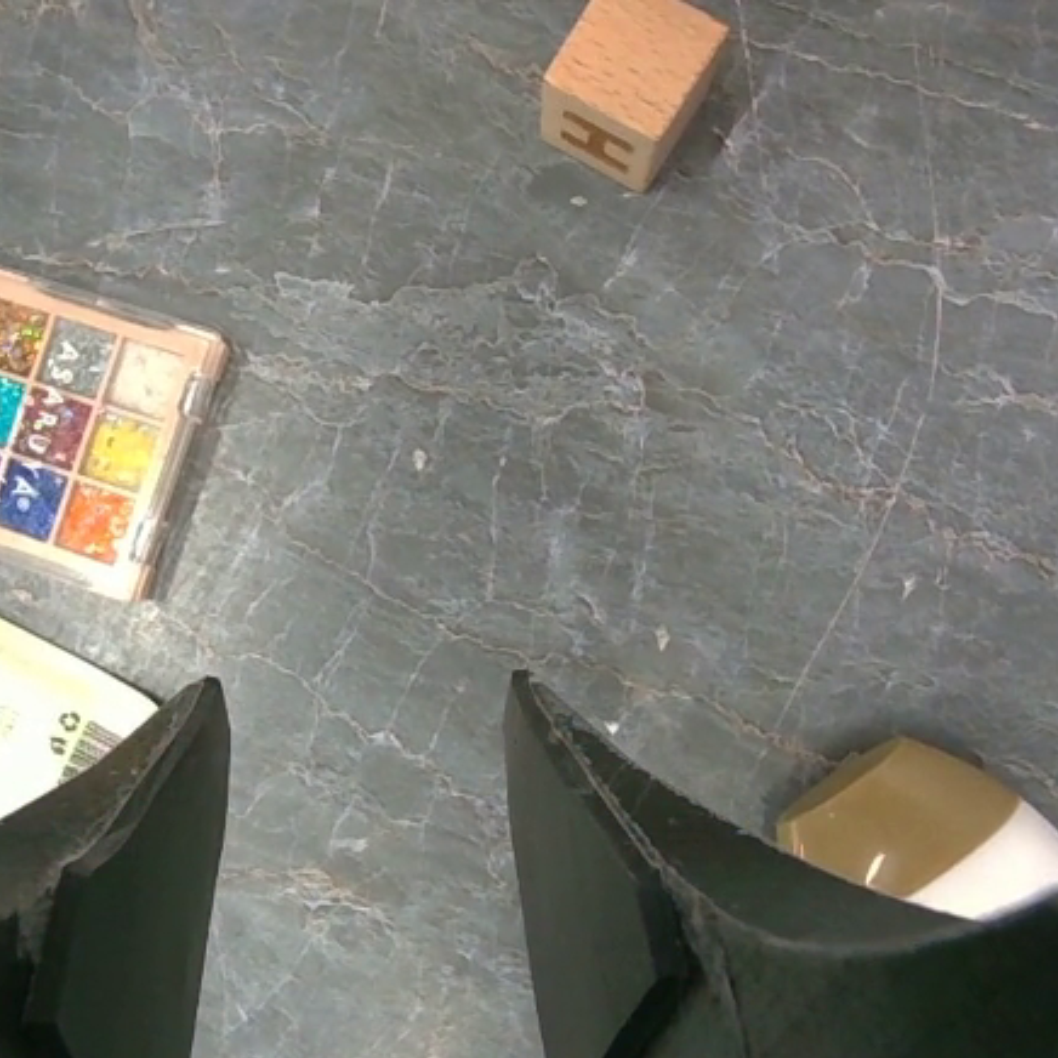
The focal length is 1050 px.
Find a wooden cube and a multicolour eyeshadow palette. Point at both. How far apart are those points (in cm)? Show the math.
Wooden cube: pixel (634, 66), depth ≈ 22.7 cm
Multicolour eyeshadow palette: pixel (61, 406), depth ≈ 26.8 cm
Offset in the image plane ≈ 15.2 cm
Depth offset = 26.8 − 22.7 = 4.1 cm
Total distance = √(offset in the image plane² + depth offset²) = √(15.2² + 4.1²) = 15.7 cm
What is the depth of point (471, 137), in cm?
26.2
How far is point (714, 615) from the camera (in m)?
0.249
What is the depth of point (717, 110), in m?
0.254
